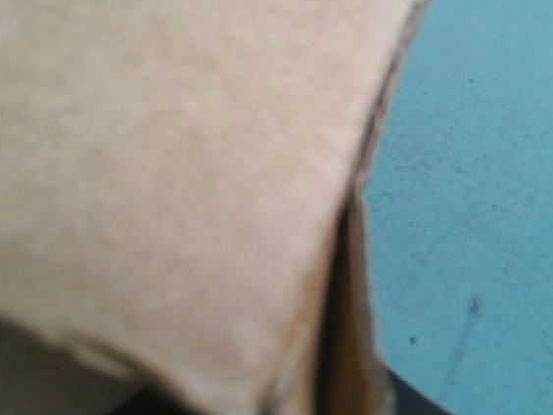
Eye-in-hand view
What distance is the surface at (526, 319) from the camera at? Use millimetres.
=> 238 millimetres.
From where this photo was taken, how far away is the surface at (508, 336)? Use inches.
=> I'd estimate 9.2 inches.
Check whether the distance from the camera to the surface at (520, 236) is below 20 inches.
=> yes
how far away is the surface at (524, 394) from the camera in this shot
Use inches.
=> Approximately 8.8 inches.
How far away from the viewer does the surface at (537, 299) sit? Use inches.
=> Somewhere near 9.5 inches.
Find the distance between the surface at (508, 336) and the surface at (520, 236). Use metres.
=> It's about 0.054 metres.
